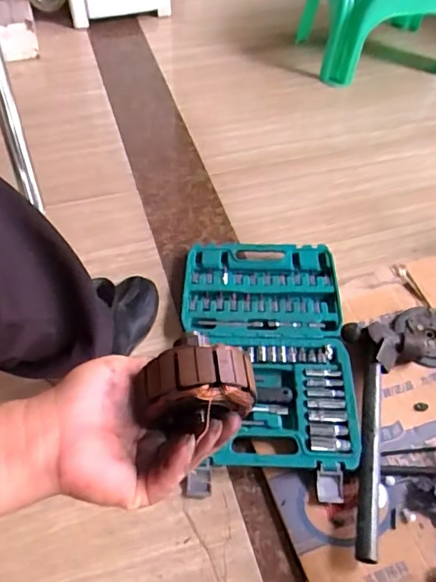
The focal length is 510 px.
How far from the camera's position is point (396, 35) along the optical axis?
1.57 meters

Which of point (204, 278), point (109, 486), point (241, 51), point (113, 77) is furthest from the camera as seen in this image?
point (241, 51)

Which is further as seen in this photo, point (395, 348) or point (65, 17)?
point (65, 17)

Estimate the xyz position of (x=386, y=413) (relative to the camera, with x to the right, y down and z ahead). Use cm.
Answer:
(24.2, 17.6, 74.2)

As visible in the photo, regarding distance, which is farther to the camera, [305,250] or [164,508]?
[305,250]

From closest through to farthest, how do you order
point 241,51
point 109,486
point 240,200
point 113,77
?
1. point 109,486
2. point 240,200
3. point 113,77
4. point 241,51

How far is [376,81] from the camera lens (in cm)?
141.2

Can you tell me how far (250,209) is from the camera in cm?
102.7

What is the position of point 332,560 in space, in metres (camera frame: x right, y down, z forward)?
(0.137, 0.323, 0.621)

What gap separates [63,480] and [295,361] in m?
0.51

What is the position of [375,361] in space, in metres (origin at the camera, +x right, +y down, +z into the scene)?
(0.230, 0.103, 0.752)

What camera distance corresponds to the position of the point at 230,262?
89.6cm

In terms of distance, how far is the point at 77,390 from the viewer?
0.31 metres

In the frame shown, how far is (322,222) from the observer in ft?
3.31

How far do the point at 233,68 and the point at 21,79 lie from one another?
1.867ft

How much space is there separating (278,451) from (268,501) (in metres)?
0.06

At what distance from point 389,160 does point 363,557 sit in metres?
0.85

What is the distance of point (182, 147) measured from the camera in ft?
3.73

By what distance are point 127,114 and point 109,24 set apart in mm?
444

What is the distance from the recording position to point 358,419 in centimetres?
69.9

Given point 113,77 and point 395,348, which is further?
point 113,77

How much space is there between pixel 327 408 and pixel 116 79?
38.95 inches

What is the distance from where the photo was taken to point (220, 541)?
0.64 m
